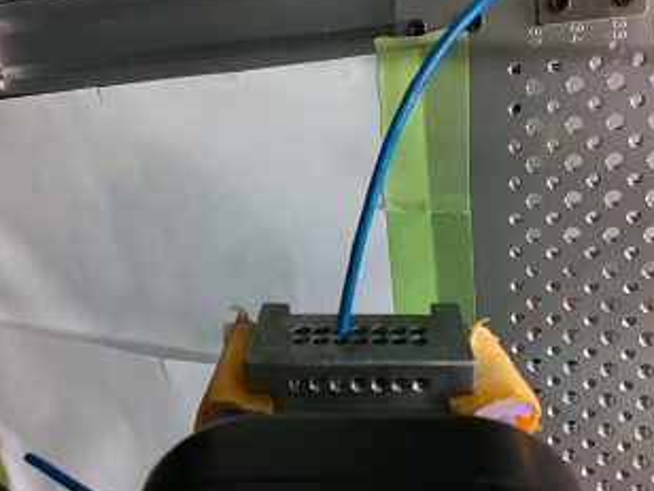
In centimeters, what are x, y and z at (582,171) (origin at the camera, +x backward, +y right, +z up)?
(-33.9, 13.7, 4.0)

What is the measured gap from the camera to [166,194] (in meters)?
0.432

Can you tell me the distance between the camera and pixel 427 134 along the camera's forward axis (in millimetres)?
361

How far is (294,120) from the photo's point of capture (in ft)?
1.266

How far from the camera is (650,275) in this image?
346 mm

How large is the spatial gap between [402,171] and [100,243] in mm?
230

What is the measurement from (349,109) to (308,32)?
1.94 inches

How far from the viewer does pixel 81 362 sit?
505mm

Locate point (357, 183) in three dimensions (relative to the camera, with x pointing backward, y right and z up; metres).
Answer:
(-0.384, 0.019, 0.037)

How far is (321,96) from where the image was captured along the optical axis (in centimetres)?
37.6

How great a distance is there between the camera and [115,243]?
0.461 m

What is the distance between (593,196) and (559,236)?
2.8 cm

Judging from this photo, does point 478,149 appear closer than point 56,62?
Yes

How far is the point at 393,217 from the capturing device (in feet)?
1.253

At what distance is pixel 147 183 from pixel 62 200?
74 mm

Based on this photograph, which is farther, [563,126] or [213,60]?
[213,60]

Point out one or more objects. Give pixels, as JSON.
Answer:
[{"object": "blue cable", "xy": [372, 190]}, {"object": "grey connector", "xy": [359, 339]}]

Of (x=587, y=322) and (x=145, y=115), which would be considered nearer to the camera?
(x=587, y=322)
